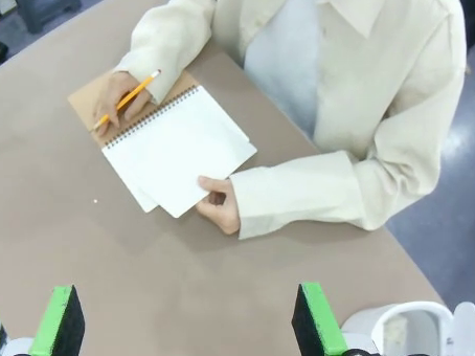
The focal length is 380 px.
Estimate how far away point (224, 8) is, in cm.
63.3
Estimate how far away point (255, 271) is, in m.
0.559
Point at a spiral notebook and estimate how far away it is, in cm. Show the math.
Location: (182, 139)
Opposite edges: (125, 186), (225, 113)
Span in the image = √((225 − 125)² + (186 − 113)²) = 124 px
True span ≈ 20.8 cm
Depth = focal length × true span ÷ span in the image = 380 × 20.8 ÷ 124 = 63.7 cm
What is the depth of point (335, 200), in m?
0.524
